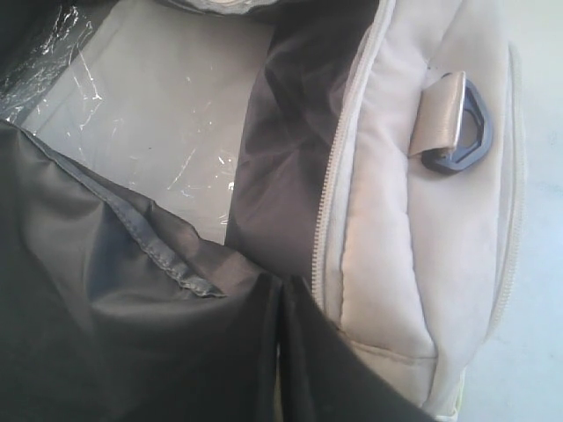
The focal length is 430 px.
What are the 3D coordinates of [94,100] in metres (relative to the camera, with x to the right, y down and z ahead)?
(-0.177, -0.088, 0.414)

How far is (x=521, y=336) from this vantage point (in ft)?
1.068

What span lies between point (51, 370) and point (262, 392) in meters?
0.278

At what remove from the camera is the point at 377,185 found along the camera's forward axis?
6.65 inches

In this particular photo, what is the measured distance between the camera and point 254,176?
269 mm

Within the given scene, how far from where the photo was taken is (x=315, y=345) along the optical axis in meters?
0.082

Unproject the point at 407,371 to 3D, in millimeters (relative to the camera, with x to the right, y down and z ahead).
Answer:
(44, 62, 152)

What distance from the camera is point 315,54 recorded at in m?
0.271

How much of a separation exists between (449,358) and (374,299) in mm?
32

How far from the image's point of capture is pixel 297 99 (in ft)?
0.893

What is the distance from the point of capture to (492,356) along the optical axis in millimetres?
320

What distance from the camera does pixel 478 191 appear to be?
0.607 ft

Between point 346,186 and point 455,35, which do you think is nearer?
point 346,186

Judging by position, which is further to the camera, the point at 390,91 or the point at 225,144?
the point at 225,144

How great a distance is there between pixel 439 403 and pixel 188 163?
0.287m

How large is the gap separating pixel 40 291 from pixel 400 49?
0.270 meters

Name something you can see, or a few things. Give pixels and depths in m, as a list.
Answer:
- zipper (338, 175): 0.168 m

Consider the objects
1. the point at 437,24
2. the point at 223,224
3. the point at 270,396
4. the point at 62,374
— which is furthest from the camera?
the point at 223,224
